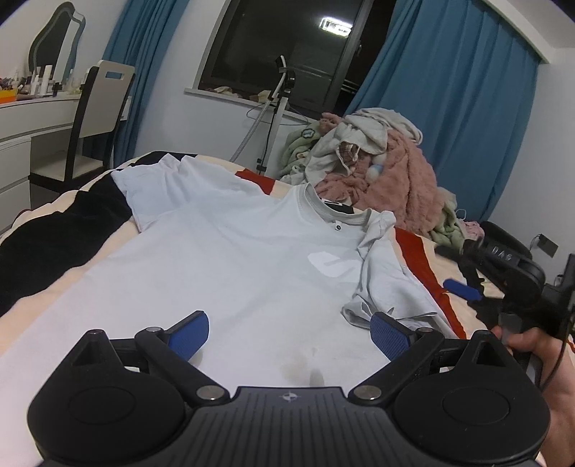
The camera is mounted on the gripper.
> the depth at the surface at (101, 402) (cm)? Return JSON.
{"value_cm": 4.7}
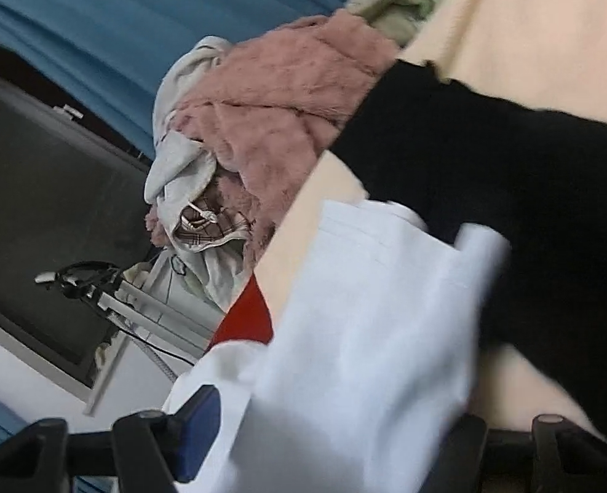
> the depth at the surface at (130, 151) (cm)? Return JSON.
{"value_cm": 167.5}
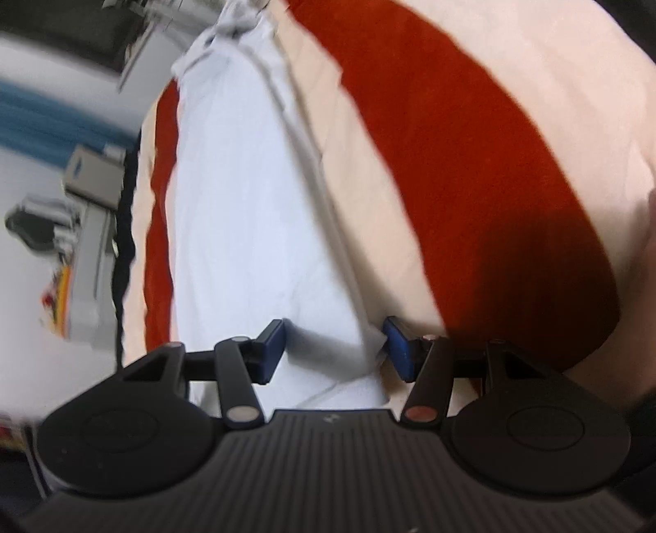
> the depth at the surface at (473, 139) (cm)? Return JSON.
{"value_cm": 13.4}
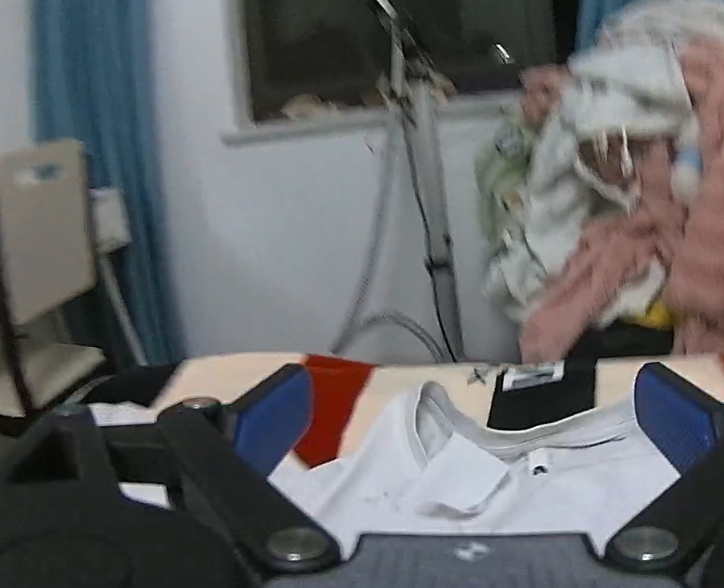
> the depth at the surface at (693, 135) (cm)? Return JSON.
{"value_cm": 87.1}
